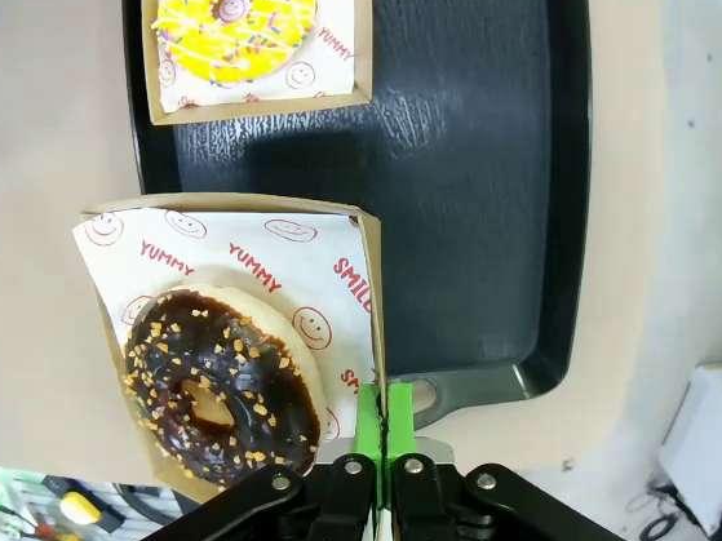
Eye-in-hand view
please estimate depth for the tilted carton at x=258, y=243
(Unit: metres) Roughly is fine. Answer: About 0.14 metres.
The spot at x=398, y=378 is less than 0.8 metres from camera, true? Answer: Yes.
Tell which is farther away: the spot at x=637, y=447 or the spot at x=176, y=58. Answer: The spot at x=637, y=447.
Is the spot at x=501, y=456 more remote from the camera than the spot at x=481, y=49? Answer: Yes.
Depth to the spot at x=597, y=351, please. (Unit: metres) Roughly is fine. Answer: About 0.36 metres.
